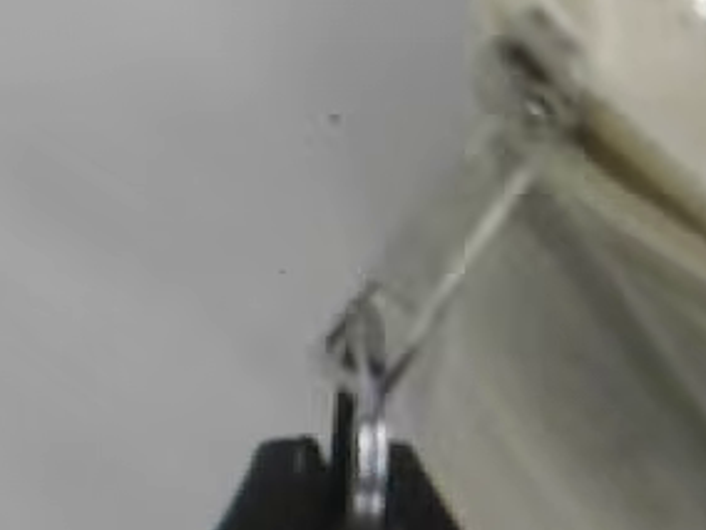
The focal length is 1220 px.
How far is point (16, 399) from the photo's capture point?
21.3cm

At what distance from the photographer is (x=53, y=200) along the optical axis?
0.231 meters

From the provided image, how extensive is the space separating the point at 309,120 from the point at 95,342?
6.0cm

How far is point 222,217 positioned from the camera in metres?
0.230

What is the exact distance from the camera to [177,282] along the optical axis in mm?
224

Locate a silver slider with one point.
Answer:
(528, 83)

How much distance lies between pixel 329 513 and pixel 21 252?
0.447 feet

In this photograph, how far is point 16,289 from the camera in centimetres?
22.3

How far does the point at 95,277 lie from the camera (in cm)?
22.4

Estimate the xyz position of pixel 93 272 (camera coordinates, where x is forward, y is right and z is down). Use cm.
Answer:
(22.5, -4.8, 0.1)

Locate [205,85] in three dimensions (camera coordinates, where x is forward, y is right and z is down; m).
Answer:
(0.242, -0.030, -0.036)

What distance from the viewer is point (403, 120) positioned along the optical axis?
9.42 inches

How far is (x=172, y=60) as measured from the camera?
244 millimetres

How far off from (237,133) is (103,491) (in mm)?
74

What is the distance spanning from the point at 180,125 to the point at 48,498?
0.249 feet
